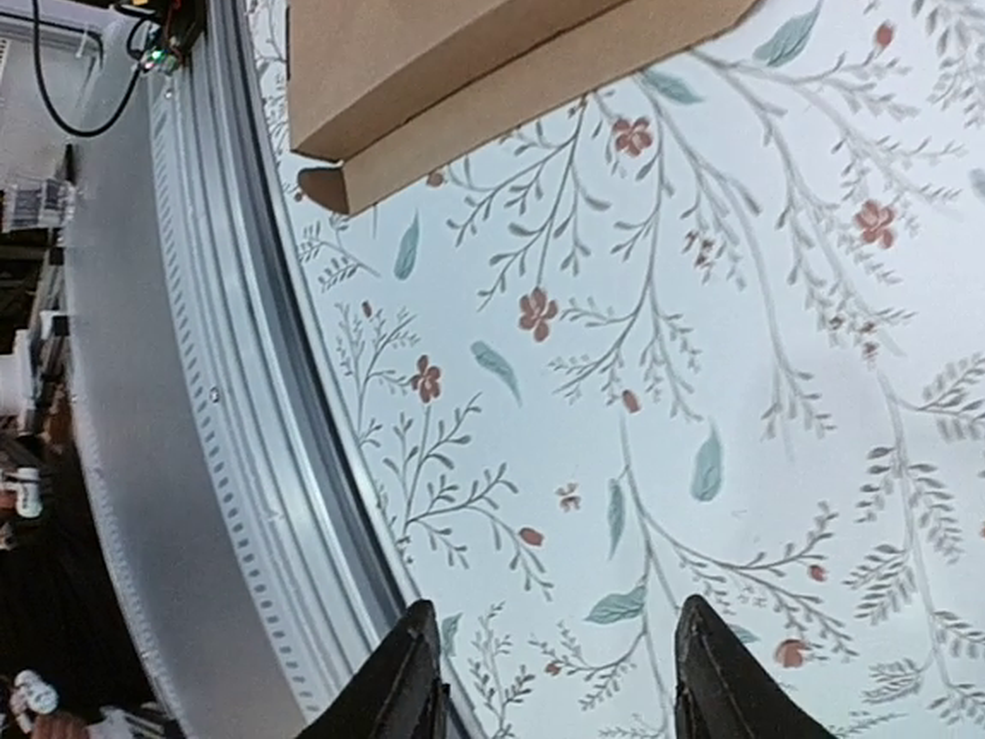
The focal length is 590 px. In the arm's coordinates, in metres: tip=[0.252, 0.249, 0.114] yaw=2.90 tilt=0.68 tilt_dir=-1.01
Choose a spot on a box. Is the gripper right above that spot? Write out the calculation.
Box: pixel (413, 6)
Going straight down, the gripper lands at: (714, 487)
Error right in the picture ≈ -0.102 m
Error up in the picture ≈ 0.185 m
Picture right, in the arm's axes = (cos(yaw), sin(yaw)) = (cos(2.90), sin(2.90)) = (-0.971, 0.239)
Picture up, in the arm's axes = (-sin(yaw), cos(yaw)) = (-0.239, -0.971)
Move = error right × picture right + error up × picture up = -0.102 × (-0.971, 0.239) + 0.185 × (-0.239, -0.971) = (0.055, -0.204) m
New position = tip + move = (0.252, 0.249) + (0.055, -0.204) = (0.307, 0.045) m
Length of the move = √(0.055² + (-0.204)²) = 0.211 m
Lined up (within 0.02 m)? 0.211 ≥ 0.02, so no
